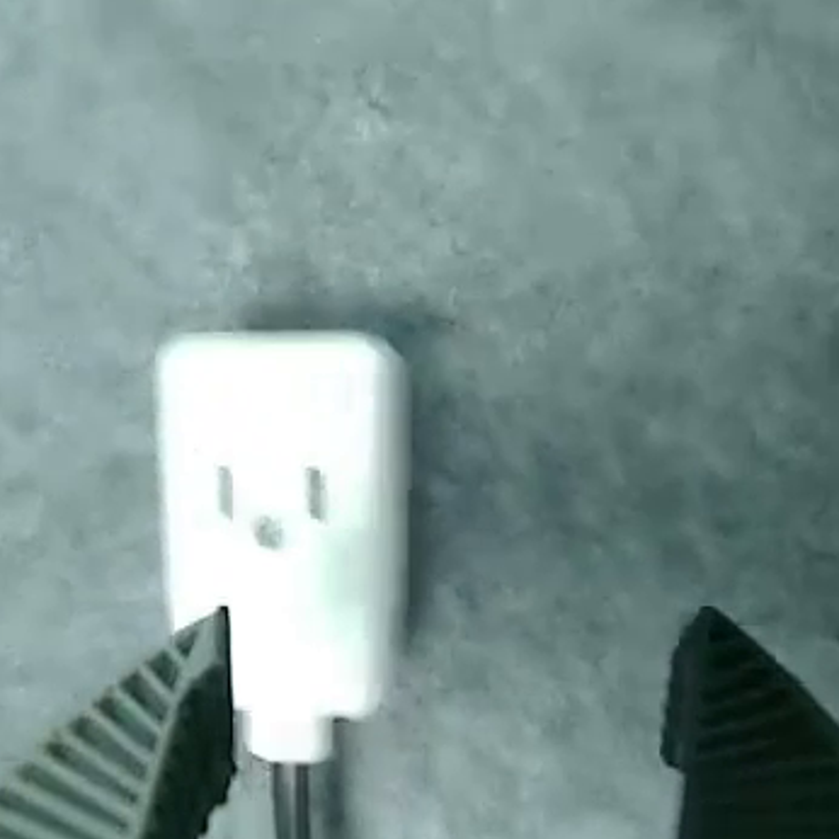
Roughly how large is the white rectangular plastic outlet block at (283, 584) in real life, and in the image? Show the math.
True span ≈ 5.9 cm
Endpoints: (283, 333), (283, 760)
Span in pixels = 760 - 333 = 427 px
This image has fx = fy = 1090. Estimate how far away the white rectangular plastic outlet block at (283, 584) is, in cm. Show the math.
Distance from the camera = focal length * true span / span in pixels = 1090 * 5.9 / 427 = 15.1 cm
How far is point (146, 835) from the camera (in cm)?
9.0
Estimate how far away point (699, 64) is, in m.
0.136
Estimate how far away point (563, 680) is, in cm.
14.7
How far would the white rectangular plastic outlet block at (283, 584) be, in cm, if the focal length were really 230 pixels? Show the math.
Distance from the camera = focal length * true span / span in pixels = 230 * 5.9 / 427 = 3.2 cm
